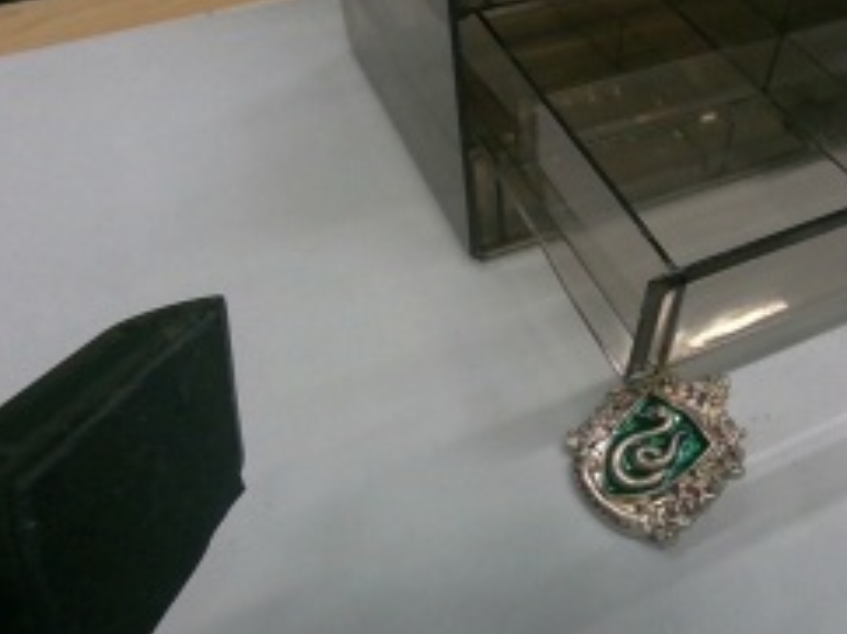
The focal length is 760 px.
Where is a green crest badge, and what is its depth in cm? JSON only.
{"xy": [656, 450], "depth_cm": 16.2}
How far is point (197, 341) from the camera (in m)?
0.082
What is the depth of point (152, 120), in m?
0.264
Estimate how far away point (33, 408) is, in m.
0.066
